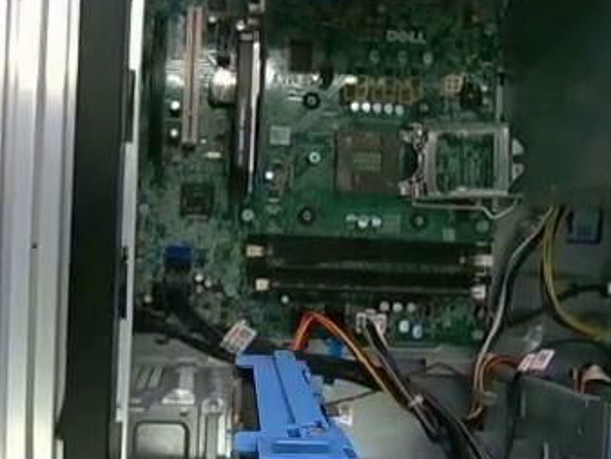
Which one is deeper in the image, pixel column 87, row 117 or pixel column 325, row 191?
Between pixel column 325, row 191 and pixel column 87, row 117, the greater distance from the camera belongs to pixel column 325, row 191.
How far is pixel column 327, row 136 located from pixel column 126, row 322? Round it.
The distance separating pixel column 327, row 136 and pixel column 126, row 322 is roughly 22 centimeters.
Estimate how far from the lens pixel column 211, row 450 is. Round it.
The camera is separated from pixel column 211, row 450 by 47 centimeters.
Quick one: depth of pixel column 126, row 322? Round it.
The photo places pixel column 126, row 322 at a depth of 30 centimeters.
